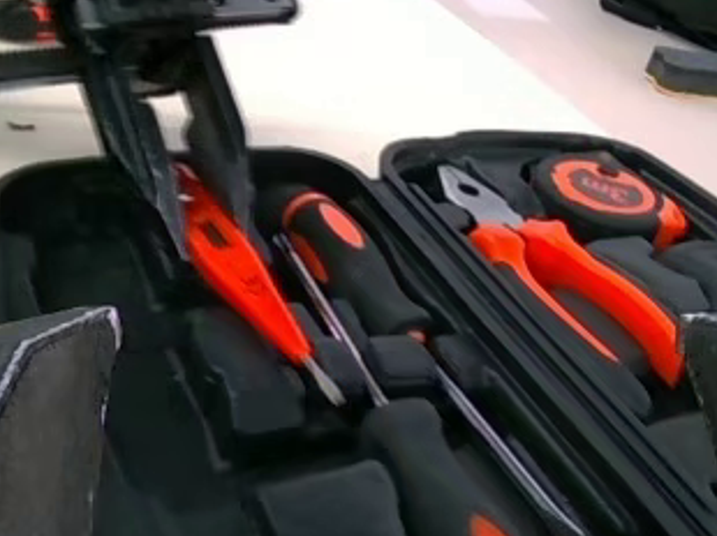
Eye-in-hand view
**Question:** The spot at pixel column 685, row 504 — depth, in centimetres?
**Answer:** 23.2

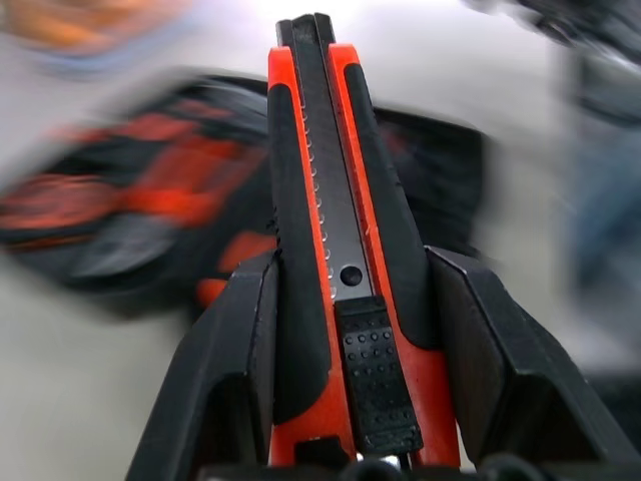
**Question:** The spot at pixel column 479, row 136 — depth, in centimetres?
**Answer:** 29.2

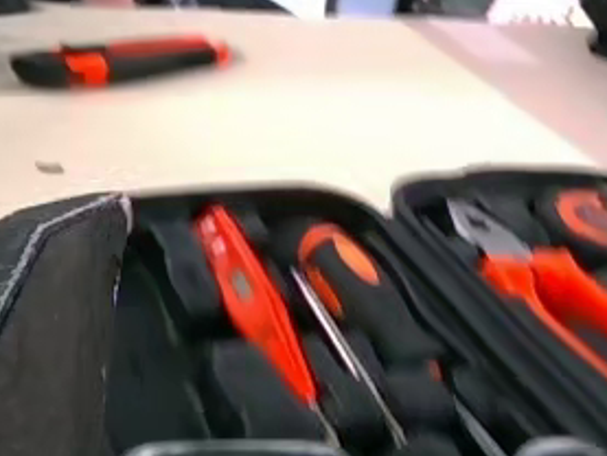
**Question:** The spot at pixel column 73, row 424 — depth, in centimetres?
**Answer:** 8.0

